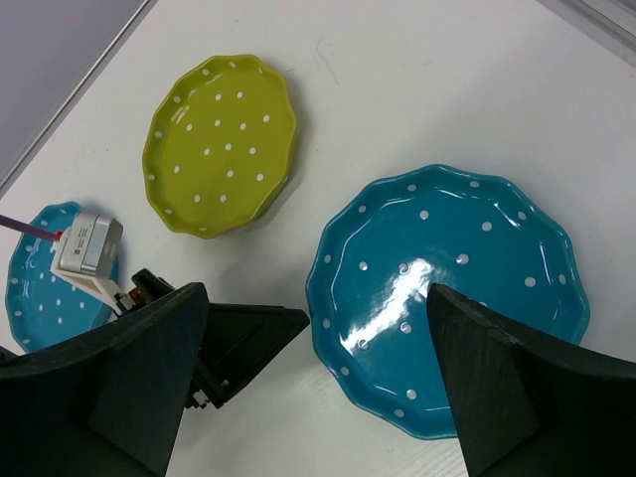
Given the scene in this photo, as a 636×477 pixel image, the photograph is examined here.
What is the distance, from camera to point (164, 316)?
10.9 cm

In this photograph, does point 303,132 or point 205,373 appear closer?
point 205,373

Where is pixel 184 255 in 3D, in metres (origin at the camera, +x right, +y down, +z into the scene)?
(-0.139, 0.020, 0.418)

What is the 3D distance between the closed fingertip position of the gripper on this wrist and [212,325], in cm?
13.5

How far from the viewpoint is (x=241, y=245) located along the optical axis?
38.8 cm

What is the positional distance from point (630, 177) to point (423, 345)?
182 mm

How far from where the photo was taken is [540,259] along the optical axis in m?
0.269

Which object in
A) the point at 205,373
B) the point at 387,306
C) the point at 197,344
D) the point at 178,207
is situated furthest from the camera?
the point at 178,207

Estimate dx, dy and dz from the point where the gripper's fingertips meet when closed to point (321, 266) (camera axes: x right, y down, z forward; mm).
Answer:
(6, 4, 178)

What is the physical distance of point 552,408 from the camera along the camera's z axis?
68 mm

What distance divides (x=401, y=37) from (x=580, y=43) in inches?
5.43

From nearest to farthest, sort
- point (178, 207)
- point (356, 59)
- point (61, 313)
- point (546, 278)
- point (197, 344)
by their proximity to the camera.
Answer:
point (197, 344), point (546, 278), point (356, 59), point (178, 207), point (61, 313)

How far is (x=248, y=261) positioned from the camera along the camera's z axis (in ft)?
1.253

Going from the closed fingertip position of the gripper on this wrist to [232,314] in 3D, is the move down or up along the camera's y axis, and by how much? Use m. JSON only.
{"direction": "down", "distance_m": 0.032}

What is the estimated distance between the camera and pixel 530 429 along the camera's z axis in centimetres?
7.5

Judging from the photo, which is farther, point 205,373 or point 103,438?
point 205,373

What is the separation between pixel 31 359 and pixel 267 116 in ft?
1.123

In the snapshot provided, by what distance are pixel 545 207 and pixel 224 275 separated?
28.6cm

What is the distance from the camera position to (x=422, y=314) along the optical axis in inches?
11.83

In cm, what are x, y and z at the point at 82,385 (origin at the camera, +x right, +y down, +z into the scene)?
(-4.3, 2.8, 7.3)

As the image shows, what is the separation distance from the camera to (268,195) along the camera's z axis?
1.166 ft

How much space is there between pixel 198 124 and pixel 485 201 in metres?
0.303

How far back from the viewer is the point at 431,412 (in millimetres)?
286

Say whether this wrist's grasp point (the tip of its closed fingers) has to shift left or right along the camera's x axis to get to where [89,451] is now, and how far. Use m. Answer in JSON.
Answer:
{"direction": "left", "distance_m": 0.044}

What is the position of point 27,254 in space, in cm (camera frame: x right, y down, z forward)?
(-38.5, 2.4, 51.8)

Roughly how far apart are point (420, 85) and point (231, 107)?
0.637 ft

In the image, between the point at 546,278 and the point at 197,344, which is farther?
the point at 546,278
